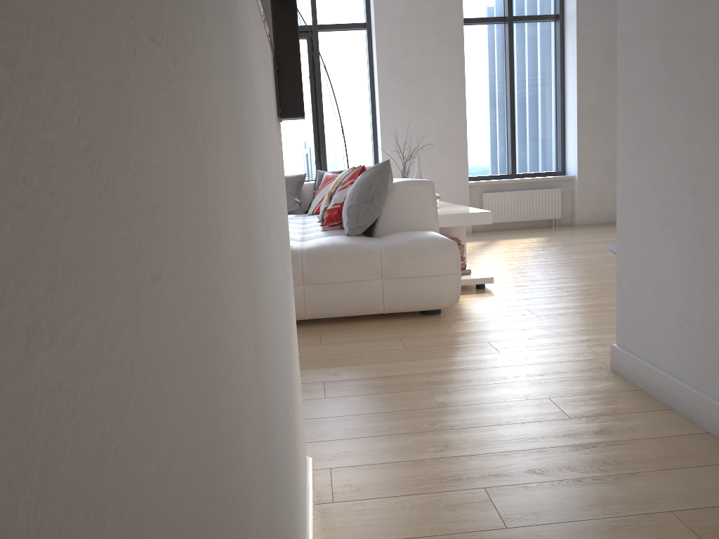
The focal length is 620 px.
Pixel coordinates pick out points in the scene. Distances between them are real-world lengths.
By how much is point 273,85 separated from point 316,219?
12.7 ft

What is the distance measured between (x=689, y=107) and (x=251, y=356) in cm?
174

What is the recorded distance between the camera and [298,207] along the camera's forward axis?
5938 millimetres

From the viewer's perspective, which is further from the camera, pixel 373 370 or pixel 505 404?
pixel 373 370

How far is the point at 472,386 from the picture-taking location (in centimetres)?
226

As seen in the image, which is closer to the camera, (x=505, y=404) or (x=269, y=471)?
(x=269, y=471)

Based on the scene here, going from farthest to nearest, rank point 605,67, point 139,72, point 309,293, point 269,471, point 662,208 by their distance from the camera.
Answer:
point 605,67 → point 309,293 → point 662,208 → point 269,471 → point 139,72

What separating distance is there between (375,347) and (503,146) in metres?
5.46

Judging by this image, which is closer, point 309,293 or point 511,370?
point 511,370

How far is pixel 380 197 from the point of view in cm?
354

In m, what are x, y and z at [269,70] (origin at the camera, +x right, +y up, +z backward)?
(-0.16, 0.35, -1.10)

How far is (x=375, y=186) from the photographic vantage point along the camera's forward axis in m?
3.49

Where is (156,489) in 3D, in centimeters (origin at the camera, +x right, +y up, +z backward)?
(-6, -7, -19)

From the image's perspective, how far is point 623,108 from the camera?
2.15 m

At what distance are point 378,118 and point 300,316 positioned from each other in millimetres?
4444

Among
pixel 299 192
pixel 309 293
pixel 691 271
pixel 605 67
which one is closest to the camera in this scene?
pixel 691 271

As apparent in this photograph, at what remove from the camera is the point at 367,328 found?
3.18 metres

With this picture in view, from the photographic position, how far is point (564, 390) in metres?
2.16

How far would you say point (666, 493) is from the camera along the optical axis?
1.47 meters

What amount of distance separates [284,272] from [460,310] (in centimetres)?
248

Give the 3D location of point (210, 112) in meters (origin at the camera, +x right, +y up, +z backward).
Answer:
(-0.09, 0.09, -0.37)

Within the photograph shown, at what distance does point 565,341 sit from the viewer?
2744 mm

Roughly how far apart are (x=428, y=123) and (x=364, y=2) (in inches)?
63.4
